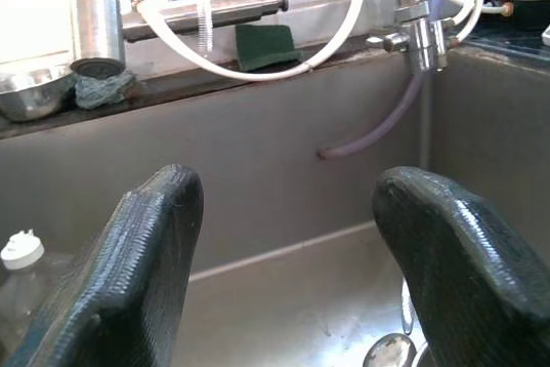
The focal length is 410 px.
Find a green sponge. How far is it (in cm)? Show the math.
Location: (263, 45)
Edges: (238, 49), (290, 37)
Apparent size = sqrt((290 - 238)^2 + (49 - 37)^2) = 53 px
Actual size: about 6.0 cm
Depth = focal length * actual size / apparent size = 410 * 6.0 / 53 = 46.4 cm
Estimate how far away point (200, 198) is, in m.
0.101
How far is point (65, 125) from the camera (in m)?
0.373
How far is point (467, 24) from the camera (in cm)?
34.3
